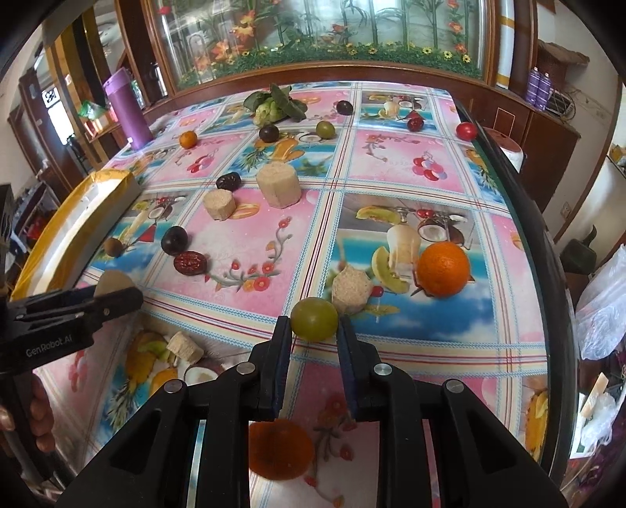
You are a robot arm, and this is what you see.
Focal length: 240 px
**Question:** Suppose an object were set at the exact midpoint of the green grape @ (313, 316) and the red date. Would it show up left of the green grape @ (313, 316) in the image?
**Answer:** yes

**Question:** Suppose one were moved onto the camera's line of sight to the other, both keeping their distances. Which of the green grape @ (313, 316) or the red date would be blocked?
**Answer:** the red date

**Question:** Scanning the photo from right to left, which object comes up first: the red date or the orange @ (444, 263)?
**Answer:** the orange

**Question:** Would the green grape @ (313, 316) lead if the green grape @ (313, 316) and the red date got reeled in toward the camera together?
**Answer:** yes

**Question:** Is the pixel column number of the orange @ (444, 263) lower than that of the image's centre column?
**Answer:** no

